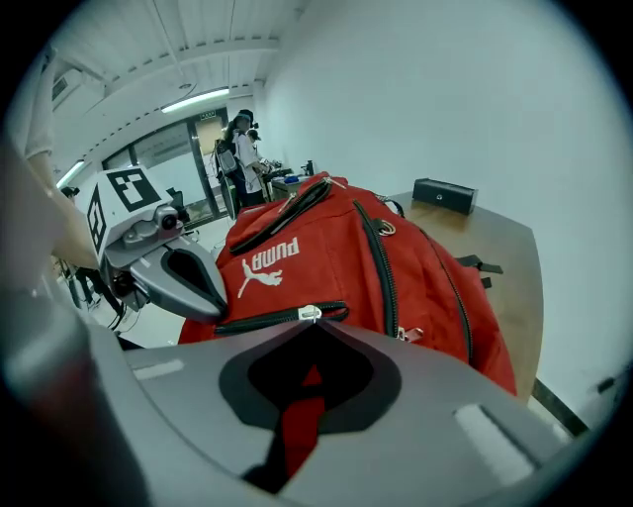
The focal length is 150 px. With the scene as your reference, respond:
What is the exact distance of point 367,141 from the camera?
882mm

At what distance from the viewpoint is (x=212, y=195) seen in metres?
3.12

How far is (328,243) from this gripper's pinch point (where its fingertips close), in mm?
81

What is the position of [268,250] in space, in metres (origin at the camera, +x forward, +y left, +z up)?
(0.174, 0.058, 0.000)

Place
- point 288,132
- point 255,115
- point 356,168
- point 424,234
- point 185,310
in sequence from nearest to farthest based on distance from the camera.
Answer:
point 185,310, point 424,234, point 356,168, point 288,132, point 255,115

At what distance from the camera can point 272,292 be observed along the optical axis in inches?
5.68

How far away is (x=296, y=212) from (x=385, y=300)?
151 millimetres

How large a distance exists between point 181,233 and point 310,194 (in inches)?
7.13

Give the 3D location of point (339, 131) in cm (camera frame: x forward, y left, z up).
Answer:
(105.9, -18.9, 99.8)

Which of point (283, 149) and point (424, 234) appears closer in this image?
point (424, 234)

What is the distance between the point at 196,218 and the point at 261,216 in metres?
4.25

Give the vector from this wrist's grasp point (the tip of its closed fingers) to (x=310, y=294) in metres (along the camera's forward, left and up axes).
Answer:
(0.029, 0.000, 0.011)

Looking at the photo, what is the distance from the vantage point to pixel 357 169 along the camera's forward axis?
3.572 ft

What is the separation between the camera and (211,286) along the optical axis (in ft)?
0.46

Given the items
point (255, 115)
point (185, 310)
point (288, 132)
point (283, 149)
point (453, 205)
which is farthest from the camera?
point (255, 115)

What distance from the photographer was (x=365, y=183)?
1.08 m

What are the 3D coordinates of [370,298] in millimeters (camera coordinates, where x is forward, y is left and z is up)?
(120, -45, -42)

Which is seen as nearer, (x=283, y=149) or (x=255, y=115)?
(x=283, y=149)

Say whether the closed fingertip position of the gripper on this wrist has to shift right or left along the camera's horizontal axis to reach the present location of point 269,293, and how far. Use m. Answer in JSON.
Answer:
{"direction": "left", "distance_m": 0.041}

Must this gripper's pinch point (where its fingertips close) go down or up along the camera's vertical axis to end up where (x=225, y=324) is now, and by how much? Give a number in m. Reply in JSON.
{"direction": "down", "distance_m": 0.023}

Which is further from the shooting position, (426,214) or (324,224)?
(426,214)

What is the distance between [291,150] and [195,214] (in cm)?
300.1

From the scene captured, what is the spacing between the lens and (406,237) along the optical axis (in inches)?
6.30

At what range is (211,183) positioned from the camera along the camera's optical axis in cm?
302.2

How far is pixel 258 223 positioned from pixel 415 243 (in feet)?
0.74

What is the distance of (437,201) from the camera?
0.47 meters

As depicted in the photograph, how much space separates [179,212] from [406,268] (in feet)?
13.13
